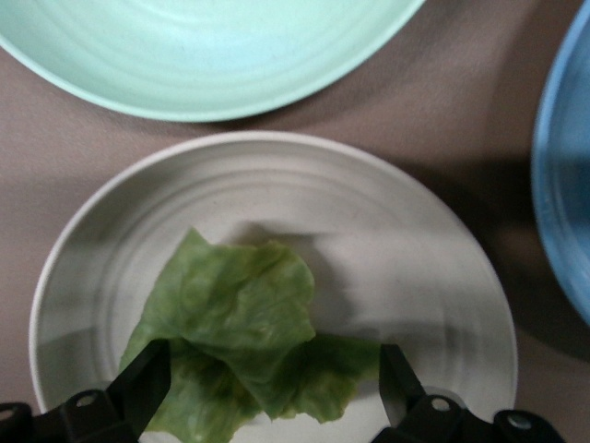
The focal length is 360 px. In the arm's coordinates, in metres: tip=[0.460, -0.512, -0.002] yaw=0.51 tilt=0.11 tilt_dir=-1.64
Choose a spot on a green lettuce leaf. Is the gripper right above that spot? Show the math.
Green lettuce leaf: pixel (245, 342)
Going straight down, the gripper lands at: (275, 360)
Error right in the image ≈ -0.007 m
Error up in the image ≈ 0.024 m
Image right, in the arm's axes = (cos(yaw), sin(yaw)) = (cos(0.51), sin(0.51)) = (0.873, 0.488)
Image up, in the arm's axes = (-sin(yaw), cos(yaw)) = (-0.488, 0.873)
Move = error right × image right + error up × image up = -0.007 × (0.873, 0.488) + 0.024 × (-0.488, 0.873) = (-0.018, 0.018) m
New position = tip + move = (0.460, -0.512) + (-0.018, 0.018) = (0.442, -0.494) m
Length of the move = √((-0.018)² + 0.018²) = 0.025 m
Lined up (within 0.02 m)? 0.025 ≥ 0.02, so no
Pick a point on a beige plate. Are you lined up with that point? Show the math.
Beige plate: pixel (405, 240)
Going straight down, the gripper lands at: (275, 360)
Error right in the image ≈ 0.055 m
Error up in the image ≈ 0.059 m
Image right, in the arm's axes = (cos(yaw), sin(yaw)) = (cos(0.51), sin(0.51)) = (0.873, 0.488)
Image up, in the arm's axes = (-sin(yaw), cos(yaw)) = (-0.488, 0.873)
Move = error right × image right + error up × image up = 0.055 × (0.873, 0.488) + 0.059 × (-0.488, 0.873) = (0.019, 0.078) m
New position = tip + move = (0.460, -0.512) + (0.019, 0.078) = (0.479, -0.434) m
Length of the move = √(0.019² + 0.078²) = 0.080 m
Lined up (within 0.02 m)? 0.080 ≥ 0.02, so no
